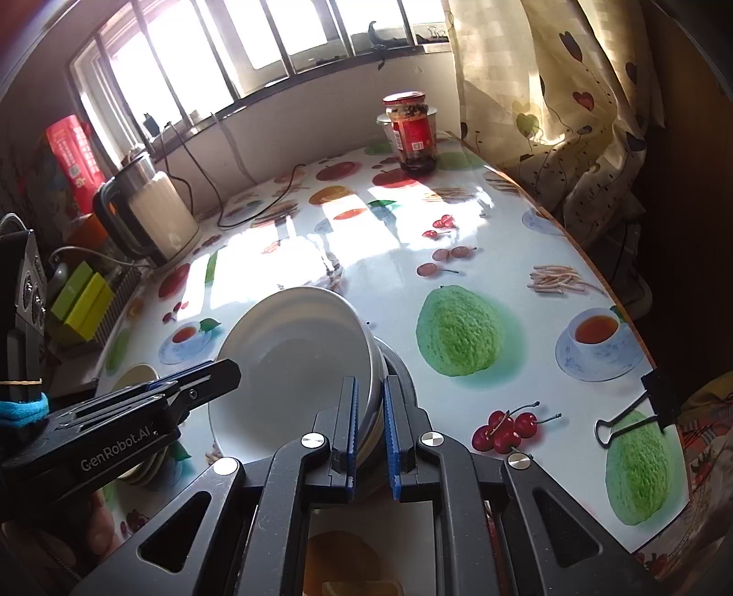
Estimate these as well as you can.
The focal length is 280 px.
Q: does the point at (572, 389) sit further than 7 centimeters away from the lens
Yes or no?
A: yes
Q: distance from camera to the point at (335, 284)? Use a full sentence.
A: The point at (335, 284) sits 29.9 centimeters from the camera.
Q: Tell me the distance from the camera to the point at (333, 265). Use a full sentence.
A: The point at (333, 265) lies at roughly 32.1 centimeters from the camera.
Q: Estimate the camera's range to the point at (541, 210). Use a full sentence.
A: Seen from the camera, the point at (541, 210) lies at a depth of 29.4 centimeters.
Q: Who is nearer to the camera, the point at (373, 207) or the point at (466, 377)? Use a full sentence.
A: Between the point at (373, 207) and the point at (466, 377), the lens is nearest to the point at (466, 377).
Q: What depth does the camera see the point at (303, 396) at? Use a full sentence.
A: From the lens, the point at (303, 396) is about 15.9 centimeters away.
Q: Checking: how far is the point at (572, 389) from the point at (541, 210)? Use a full sentence.
A: The 3D distance between the point at (572, 389) and the point at (541, 210) comes to 23.9 centimeters.
